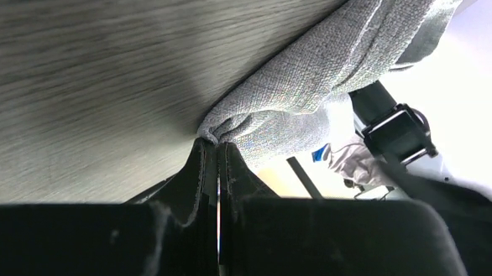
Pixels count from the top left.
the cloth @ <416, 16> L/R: right
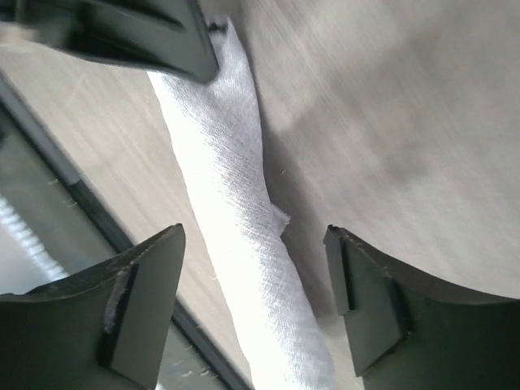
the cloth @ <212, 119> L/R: left
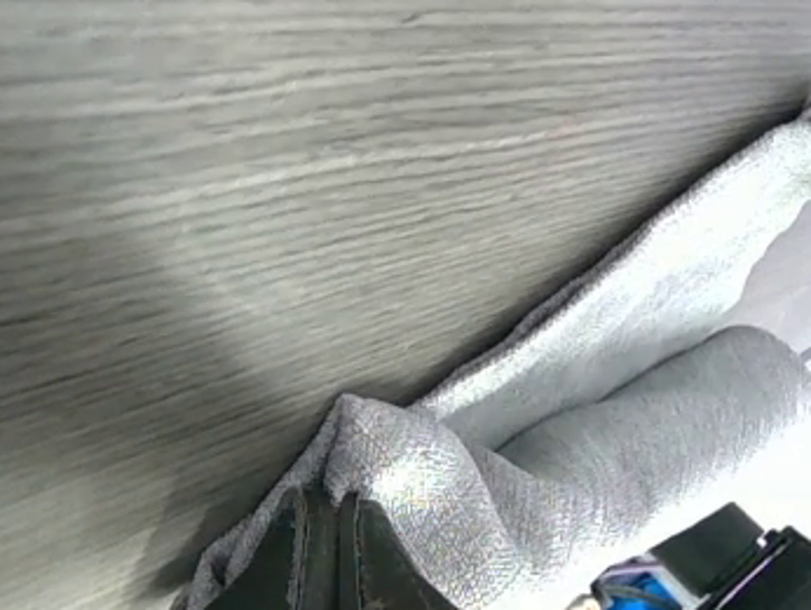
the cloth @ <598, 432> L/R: right
